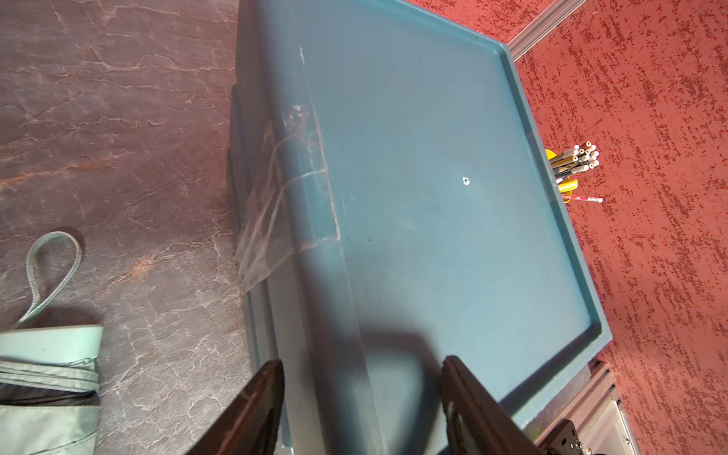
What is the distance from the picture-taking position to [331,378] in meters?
0.072

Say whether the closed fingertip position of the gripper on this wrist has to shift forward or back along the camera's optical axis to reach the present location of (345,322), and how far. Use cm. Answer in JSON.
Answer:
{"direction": "back", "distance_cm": 1.9}

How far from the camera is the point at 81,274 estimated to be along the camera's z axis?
0.215 meters

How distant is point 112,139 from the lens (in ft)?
0.815

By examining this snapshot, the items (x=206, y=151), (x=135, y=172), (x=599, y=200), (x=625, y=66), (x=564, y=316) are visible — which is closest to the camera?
(x=564, y=316)

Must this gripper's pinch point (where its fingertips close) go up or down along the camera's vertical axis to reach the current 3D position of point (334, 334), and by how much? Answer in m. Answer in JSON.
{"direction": "up", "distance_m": 0.021}

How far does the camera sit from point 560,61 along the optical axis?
0.586m

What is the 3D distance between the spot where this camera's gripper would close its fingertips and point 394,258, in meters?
0.041

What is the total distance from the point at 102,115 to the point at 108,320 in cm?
18.4

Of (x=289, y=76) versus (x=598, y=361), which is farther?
(x=598, y=361)

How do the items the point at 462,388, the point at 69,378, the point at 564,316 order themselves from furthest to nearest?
the point at 69,378, the point at 564,316, the point at 462,388

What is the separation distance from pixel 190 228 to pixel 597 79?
784mm

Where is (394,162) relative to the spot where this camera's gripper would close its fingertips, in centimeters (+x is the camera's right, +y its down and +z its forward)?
(1.5, -7.7, 1.7)

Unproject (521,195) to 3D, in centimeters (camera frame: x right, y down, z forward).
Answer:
(10.0, -1.8, 16.0)

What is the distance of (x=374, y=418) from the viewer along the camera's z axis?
0.074 meters

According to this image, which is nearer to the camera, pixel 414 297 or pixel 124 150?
pixel 414 297

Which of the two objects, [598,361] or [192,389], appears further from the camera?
[598,361]

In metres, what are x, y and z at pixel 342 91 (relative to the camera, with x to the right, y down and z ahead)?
(-0.008, -0.053, 0.108)

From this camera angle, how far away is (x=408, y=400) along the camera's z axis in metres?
0.084

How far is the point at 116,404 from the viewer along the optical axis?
205 millimetres

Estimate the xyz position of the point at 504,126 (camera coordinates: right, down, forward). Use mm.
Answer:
(96, -62, 170)

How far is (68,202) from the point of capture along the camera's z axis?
0.729ft

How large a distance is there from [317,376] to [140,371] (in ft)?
0.782

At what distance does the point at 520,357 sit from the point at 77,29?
45.8 cm

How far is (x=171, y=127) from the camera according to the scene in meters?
0.276

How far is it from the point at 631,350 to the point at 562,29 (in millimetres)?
675

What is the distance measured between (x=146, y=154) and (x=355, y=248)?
0.931 ft
